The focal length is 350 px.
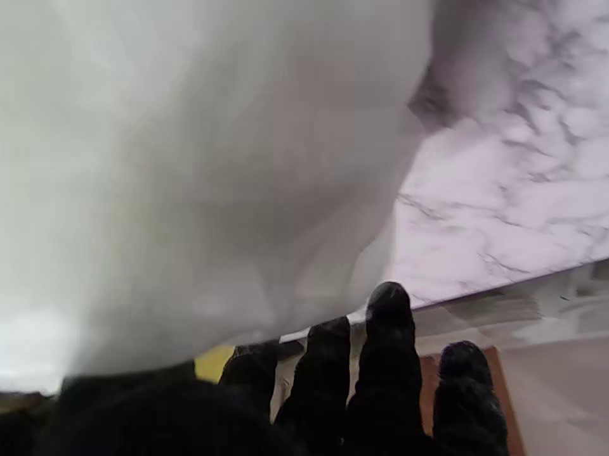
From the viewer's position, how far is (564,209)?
261mm

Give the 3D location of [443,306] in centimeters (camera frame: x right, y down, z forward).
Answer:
(18.1, 10.3, 44.8)

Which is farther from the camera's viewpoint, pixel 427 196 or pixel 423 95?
pixel 427 196

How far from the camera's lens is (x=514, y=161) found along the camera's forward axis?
210 millimetres

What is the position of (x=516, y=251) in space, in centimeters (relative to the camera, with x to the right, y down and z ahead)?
(19.5, 2.2, 31.6)

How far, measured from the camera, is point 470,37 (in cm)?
14.3

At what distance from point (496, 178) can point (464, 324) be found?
10.75 inches

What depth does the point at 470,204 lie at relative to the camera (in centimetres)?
24.8

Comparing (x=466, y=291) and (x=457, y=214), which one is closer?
(x=457, y=214)

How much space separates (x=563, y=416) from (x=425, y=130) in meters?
0.38

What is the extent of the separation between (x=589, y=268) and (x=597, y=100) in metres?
0.29

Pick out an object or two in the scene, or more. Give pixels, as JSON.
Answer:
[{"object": "pillow", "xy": [162, 190]}]

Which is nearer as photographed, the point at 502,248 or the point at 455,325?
the point at 502,248

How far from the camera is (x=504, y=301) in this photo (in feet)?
1.36

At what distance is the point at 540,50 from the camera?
0.15 metres

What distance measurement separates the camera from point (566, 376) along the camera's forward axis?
0.38 meters

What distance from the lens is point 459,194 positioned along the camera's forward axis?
235 millimetres

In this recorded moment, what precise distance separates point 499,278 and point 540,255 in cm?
5.5
